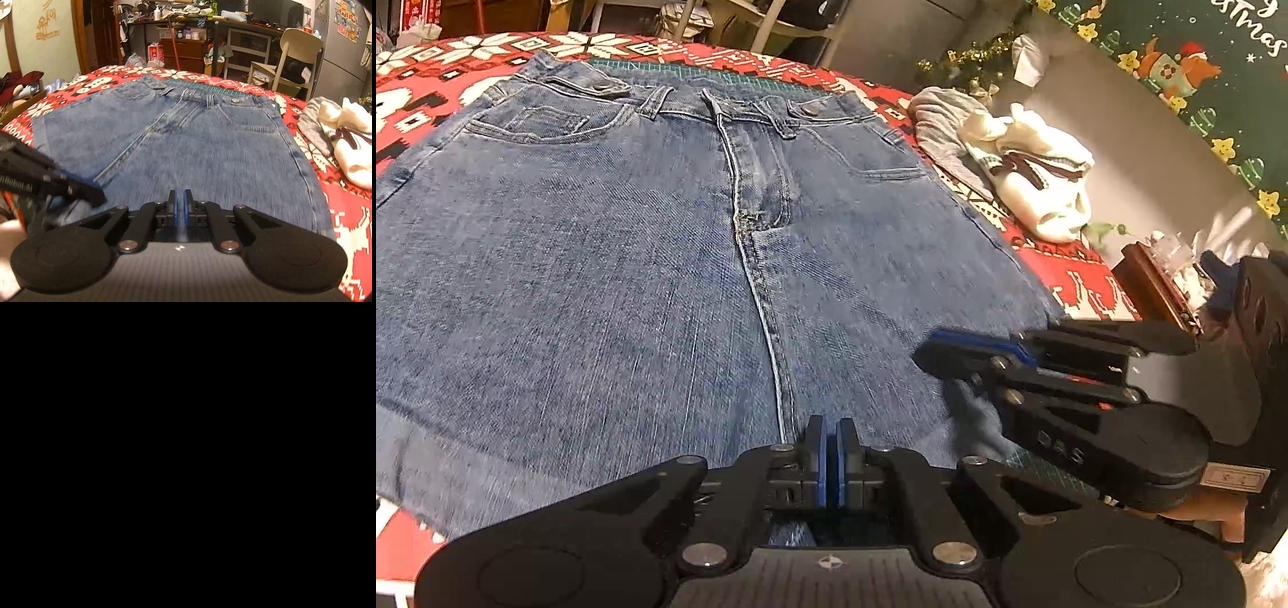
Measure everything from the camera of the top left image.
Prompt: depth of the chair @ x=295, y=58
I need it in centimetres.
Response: 70.2 cm

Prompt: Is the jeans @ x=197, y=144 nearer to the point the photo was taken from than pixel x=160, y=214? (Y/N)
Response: N

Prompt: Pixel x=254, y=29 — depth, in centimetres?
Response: 111.2 cm

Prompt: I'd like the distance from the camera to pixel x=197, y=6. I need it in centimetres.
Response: 134.3 cm

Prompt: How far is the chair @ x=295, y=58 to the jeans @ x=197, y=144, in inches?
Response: 37.4 in

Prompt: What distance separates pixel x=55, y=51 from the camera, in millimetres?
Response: 1096 mm

